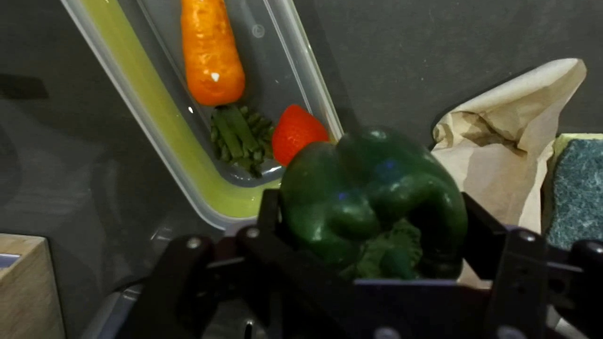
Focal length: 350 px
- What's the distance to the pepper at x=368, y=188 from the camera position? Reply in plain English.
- Around 0.126 meters.
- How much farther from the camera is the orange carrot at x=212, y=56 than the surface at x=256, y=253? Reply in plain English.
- 0.118 meters behind.
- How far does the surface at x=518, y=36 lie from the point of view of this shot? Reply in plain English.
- I'd estimate 0.261 meters.
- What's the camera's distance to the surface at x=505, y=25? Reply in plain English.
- Maybe 0.258 meters.
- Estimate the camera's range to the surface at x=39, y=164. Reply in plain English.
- 0.298 meters or so.
